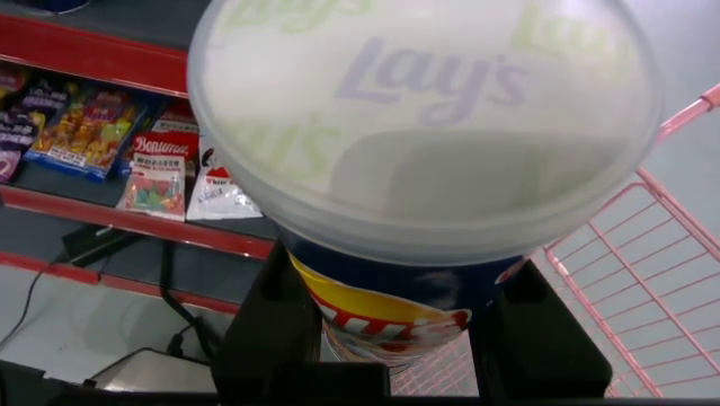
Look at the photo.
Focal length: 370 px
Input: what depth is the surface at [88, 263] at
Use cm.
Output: 103.4 cm
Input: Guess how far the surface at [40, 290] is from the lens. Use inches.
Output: 42.1 in
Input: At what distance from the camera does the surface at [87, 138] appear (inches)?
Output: 28.0 in
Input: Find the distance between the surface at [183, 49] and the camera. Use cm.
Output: 31.1 cm
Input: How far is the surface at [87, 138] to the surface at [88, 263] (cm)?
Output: 49.9 cm
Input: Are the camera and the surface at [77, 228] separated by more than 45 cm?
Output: yes
